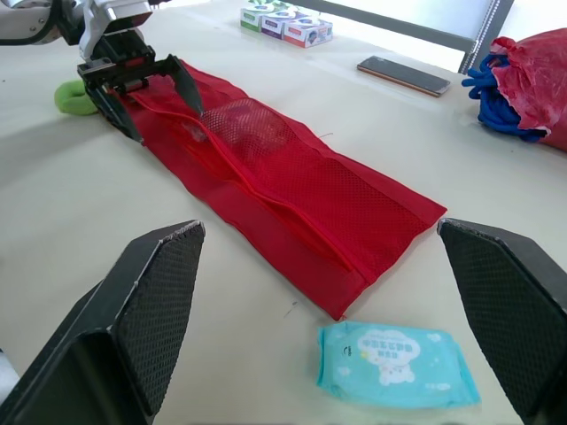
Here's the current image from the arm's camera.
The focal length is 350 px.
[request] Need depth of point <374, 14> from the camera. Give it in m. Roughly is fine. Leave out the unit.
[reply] 0.83
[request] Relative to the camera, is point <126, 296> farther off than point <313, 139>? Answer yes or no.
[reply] no
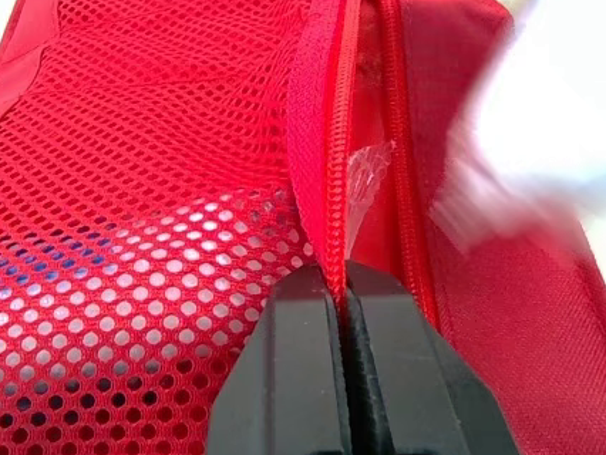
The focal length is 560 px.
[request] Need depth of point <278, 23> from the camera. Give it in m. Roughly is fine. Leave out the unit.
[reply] 0.16
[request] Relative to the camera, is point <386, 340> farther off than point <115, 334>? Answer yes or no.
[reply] no
